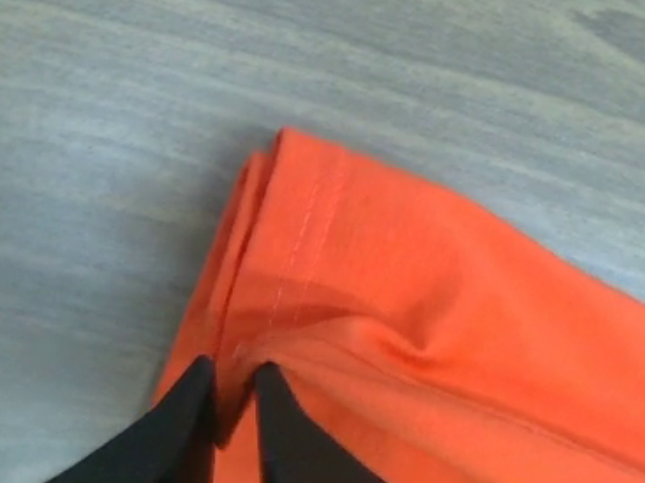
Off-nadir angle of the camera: 11 deg
